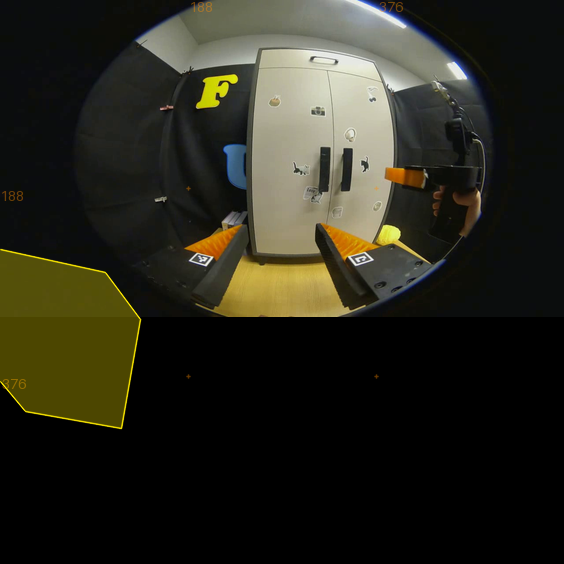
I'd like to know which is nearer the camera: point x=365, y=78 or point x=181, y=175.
point x=365, y=78
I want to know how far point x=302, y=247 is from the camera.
17.6 inches
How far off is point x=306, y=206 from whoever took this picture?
16.9 inches
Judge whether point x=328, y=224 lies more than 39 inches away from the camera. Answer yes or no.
no
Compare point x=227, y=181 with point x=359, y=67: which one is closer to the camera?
point x=359, y=67
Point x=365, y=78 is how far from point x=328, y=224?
25.7 inches
